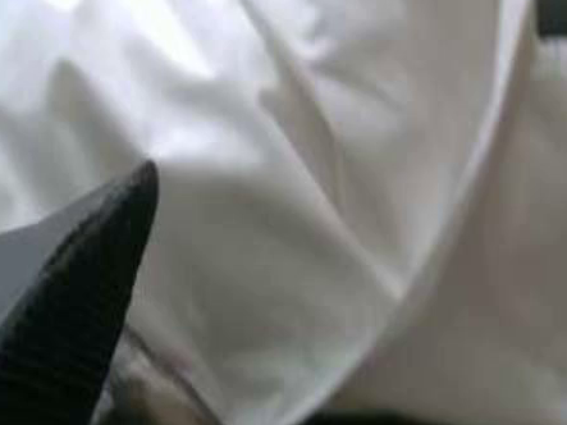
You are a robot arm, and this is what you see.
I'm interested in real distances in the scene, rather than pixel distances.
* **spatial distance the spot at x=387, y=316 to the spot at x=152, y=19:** 17.4 centimeters.
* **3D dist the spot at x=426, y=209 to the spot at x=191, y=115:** 12.8 centimeters.
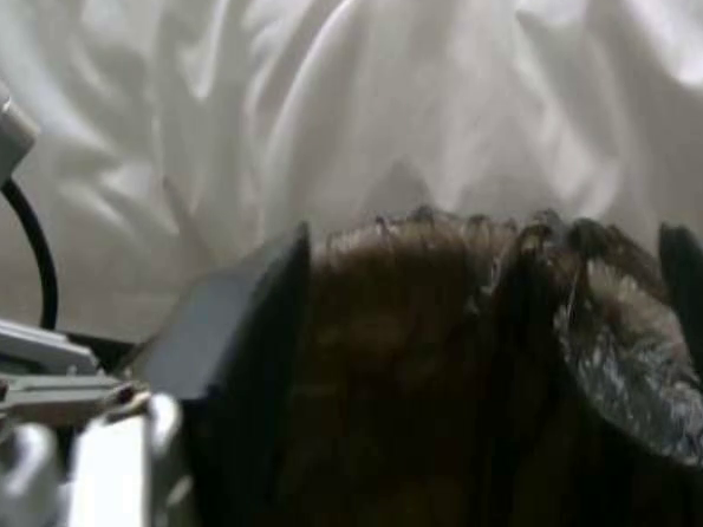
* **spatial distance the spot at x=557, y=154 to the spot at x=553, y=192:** 1.5 centimeters.
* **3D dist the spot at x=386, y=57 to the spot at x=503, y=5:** 6.7 centimeters.
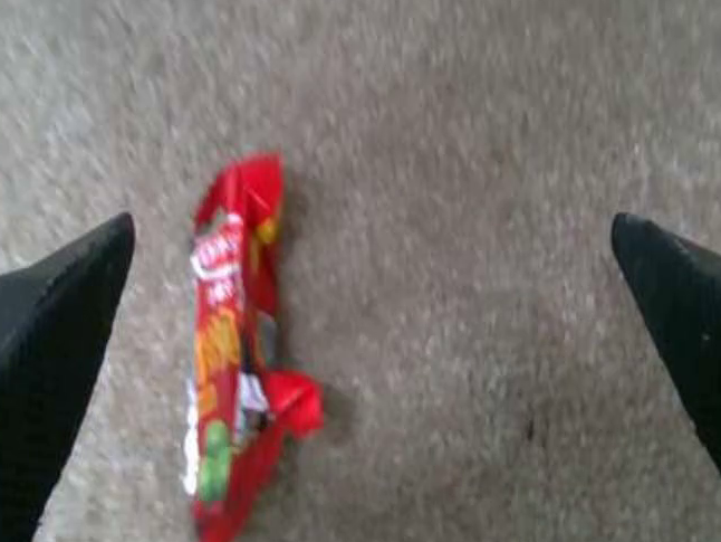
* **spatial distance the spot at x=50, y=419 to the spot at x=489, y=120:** 11.9 centimeters.
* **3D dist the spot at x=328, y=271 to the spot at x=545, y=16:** 8.2 centimeters.
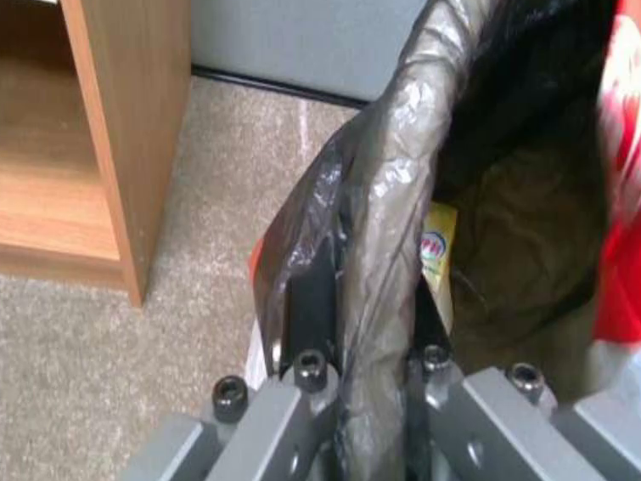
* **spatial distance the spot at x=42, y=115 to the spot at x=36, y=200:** 8.4 centimeters.
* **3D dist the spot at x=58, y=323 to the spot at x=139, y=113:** 18.1 centimeters.
